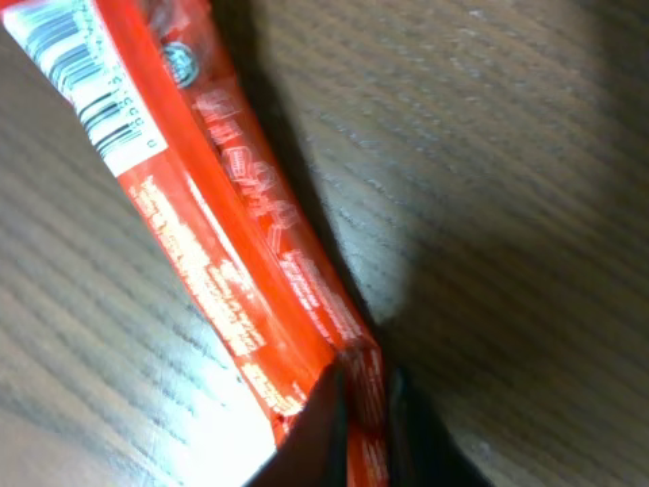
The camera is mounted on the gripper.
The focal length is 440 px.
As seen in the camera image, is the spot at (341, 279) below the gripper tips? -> No.
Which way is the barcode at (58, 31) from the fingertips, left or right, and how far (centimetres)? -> 5.1 centimetres to the left.
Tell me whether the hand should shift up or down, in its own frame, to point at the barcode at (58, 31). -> Up.
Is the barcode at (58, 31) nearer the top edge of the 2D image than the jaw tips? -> Yes.
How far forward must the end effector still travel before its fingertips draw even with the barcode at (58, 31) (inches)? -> 0.4 inches.
